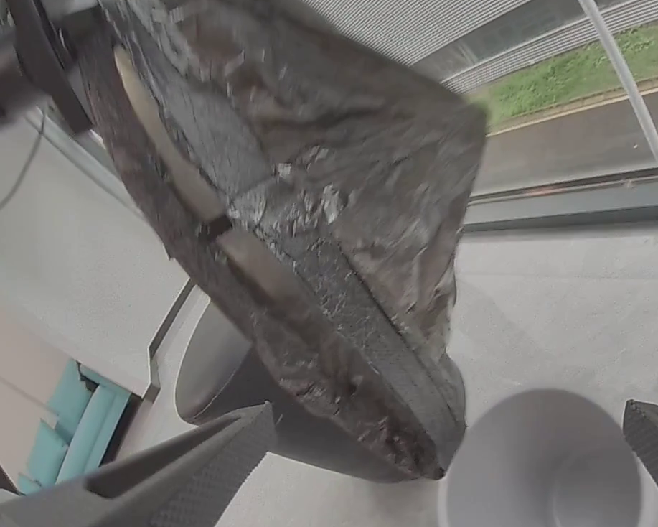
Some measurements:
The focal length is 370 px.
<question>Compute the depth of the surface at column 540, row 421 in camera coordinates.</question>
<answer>37.4 centimetres</answer>
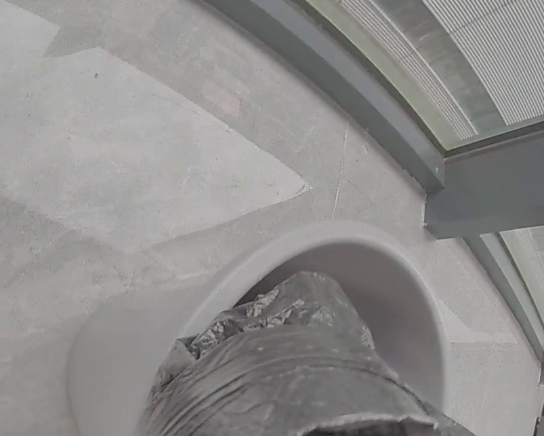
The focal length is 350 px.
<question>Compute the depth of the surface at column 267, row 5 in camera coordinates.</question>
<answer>47.1 centimetres</answer>
